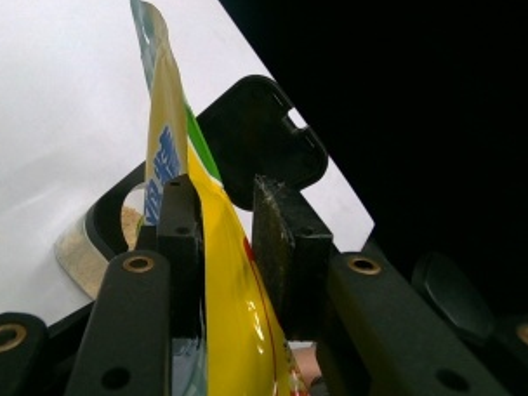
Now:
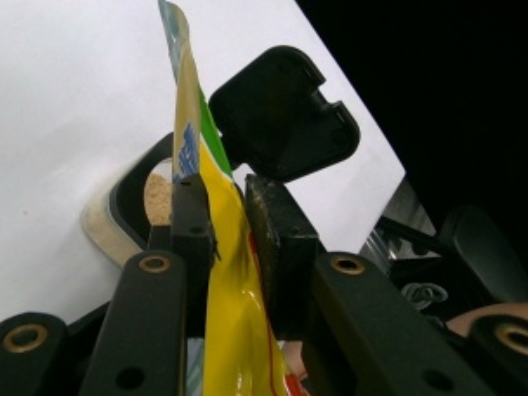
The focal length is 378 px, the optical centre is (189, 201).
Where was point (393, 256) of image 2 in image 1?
hidden
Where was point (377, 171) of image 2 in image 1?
[347, 220]
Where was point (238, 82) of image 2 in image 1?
[214, 110]
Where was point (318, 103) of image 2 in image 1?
[288, 127]
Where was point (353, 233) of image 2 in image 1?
hidden
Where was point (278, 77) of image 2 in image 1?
[251, 103]
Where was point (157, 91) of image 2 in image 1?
[136, 132]
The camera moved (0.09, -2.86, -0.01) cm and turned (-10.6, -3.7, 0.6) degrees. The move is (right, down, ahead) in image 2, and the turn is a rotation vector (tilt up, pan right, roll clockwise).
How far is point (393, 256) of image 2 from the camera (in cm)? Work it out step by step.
In image 1: hidden, so can't triangulate
Depth by eye: about 142.4 cm
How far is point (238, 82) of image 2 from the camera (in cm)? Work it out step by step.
In image 1: (214, 110)
Lens distortion: small
Corrected for the turn = (214, 110) rotated by (10.6, 3.7, -0.6) degrees = (240, 30)
Disparity in y = 30 - 82 = -52 px
Pixels from centre = 30 - 201 = -171 px
Depth = (focal length * move down - pixels from centre * move ahead) / disparity = (378 * (-2.86) - (-171) * (-0.01)) / (-52) = (-1081.08 - 1.71) / (-52) = -1082.79 / (-52) = 20.8 cm
